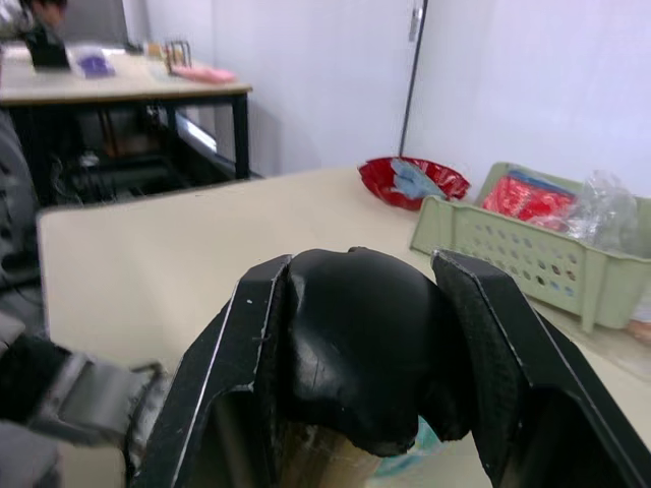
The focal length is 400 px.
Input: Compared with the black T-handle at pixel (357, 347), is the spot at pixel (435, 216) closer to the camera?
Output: Nope.
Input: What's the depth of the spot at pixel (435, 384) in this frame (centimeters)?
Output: 6.9 cm.
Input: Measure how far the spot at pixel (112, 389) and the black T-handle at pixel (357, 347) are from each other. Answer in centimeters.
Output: 30.8 cm.
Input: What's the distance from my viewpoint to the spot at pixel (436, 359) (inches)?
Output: 2.8 in.
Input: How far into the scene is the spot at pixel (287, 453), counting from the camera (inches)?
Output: 3.0 in.
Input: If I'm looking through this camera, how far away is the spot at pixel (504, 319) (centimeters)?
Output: 6.5 cm.
